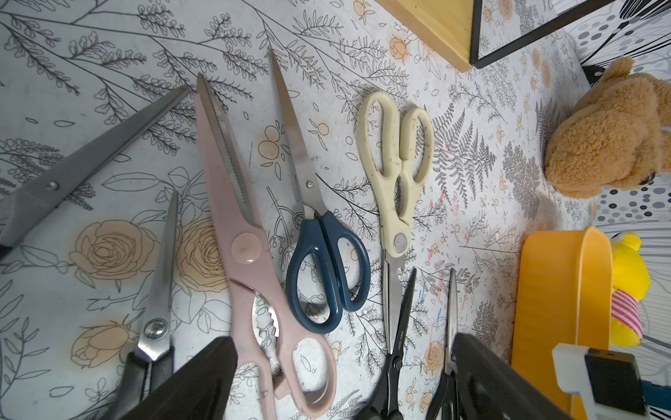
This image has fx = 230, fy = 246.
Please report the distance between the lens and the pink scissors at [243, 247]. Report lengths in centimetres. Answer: about 13.0 cm
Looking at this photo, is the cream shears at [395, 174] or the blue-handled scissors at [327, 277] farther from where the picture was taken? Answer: the cream shears
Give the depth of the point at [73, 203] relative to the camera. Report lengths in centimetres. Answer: about 10.2 cm
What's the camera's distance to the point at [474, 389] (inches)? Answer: about 3.2 in
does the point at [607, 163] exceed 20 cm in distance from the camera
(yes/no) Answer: yes
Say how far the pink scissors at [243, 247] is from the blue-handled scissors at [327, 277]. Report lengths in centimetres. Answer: about 5.5 cm
